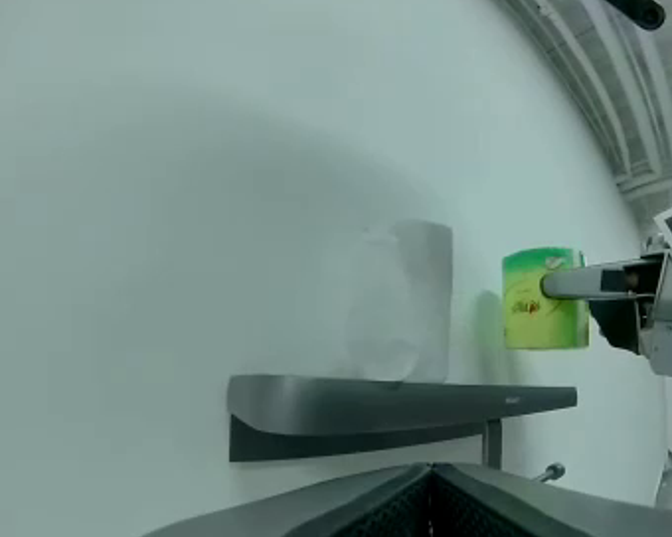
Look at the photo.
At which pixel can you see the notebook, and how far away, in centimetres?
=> I'd need a view that shows the notebook, and this one doesn't.
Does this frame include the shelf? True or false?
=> True
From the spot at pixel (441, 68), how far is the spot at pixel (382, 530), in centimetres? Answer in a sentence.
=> The distance of the spot at pixel (441, 68) from the spot at pixel (382, 530) is about 55.8 centimetres.
